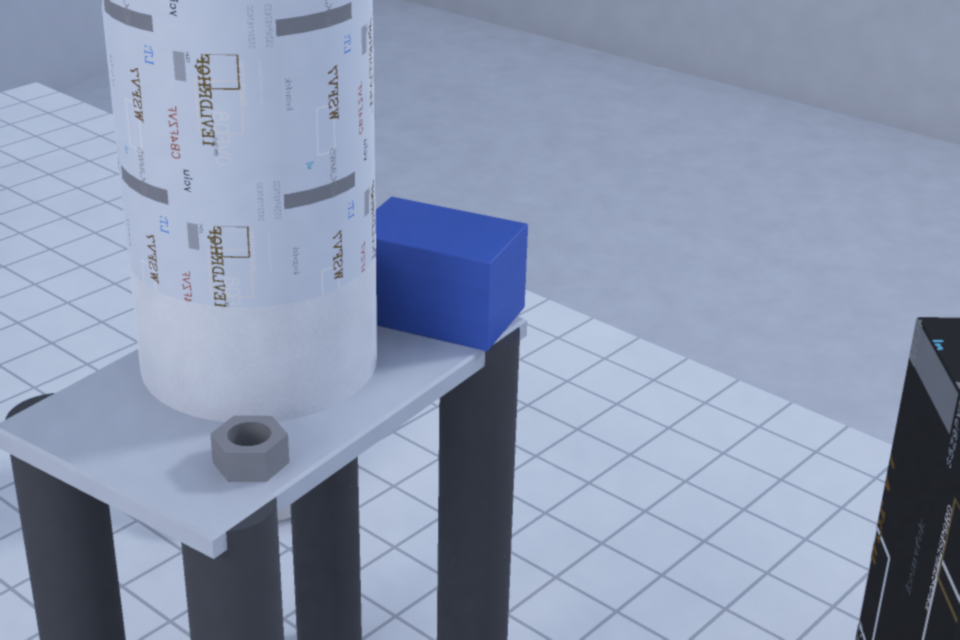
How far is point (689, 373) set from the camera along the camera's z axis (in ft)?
2.715

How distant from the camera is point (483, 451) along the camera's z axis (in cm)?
50.6

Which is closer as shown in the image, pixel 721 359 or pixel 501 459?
pixel 501 459

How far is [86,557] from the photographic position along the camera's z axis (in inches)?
18.01

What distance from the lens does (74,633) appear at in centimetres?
46.9

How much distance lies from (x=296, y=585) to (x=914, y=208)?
250.2cm

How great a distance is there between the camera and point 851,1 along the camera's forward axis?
3227mm

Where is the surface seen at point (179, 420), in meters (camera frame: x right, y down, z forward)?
(-0.091, 0.030, 0.443)

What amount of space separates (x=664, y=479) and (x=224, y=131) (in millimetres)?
399

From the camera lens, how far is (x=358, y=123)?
41.9 cm

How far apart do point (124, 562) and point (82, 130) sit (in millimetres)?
543

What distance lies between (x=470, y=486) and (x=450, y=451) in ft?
0.048

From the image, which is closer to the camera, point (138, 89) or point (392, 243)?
point (138, 89)

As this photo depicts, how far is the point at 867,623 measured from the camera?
1.911 feet

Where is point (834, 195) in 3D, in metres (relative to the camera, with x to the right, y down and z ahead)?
(0.713, -0.250, 2.940)

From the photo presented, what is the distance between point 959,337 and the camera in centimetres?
51.3

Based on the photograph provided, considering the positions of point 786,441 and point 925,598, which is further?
point 786,441
